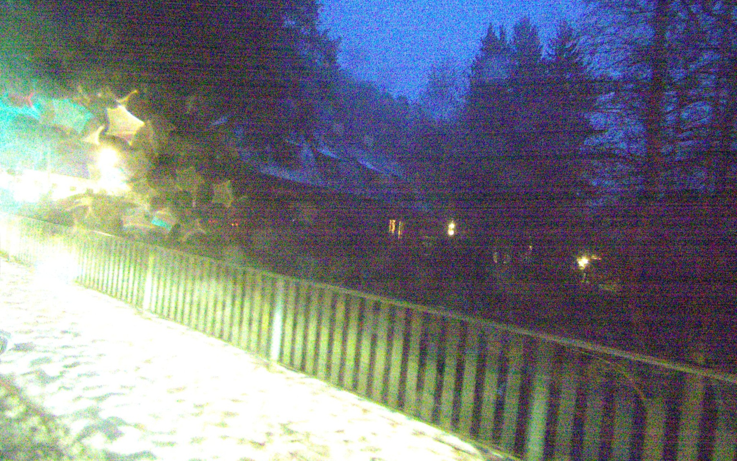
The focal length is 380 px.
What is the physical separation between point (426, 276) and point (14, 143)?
14144mm

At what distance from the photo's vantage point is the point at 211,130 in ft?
38.9

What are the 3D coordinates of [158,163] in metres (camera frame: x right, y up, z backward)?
(-7.05, 2.48, -12.60)

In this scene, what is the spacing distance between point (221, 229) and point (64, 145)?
599cm

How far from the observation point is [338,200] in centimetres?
1247

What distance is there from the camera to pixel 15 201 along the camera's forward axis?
35.4ft

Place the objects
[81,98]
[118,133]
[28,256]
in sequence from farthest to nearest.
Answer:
[118,133], [81,98], [28,256]

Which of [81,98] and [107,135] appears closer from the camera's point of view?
[81,98]

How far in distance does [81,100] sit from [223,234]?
6.48 m

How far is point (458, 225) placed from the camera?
22.5m

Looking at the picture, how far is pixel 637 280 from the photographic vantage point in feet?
31.5

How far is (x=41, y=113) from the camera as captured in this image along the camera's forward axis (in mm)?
9753

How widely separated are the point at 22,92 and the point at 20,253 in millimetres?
4642

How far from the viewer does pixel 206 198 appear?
31.9ft

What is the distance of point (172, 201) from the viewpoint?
42.5 ft

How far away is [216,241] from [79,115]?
251 inches

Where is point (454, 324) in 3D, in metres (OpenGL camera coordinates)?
(5.48, -5.25, -24.75)

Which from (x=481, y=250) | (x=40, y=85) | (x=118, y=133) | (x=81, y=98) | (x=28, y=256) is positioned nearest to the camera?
(x=28, y=256)

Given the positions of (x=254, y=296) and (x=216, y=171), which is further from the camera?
(x=254, y=296)

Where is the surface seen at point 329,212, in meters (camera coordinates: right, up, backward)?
(-1.29, 0.87, -12.14)

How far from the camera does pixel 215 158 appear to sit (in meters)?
9.02

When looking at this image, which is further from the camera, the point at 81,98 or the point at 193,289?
the point at 81,98

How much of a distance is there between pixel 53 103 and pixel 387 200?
11938 millimetres
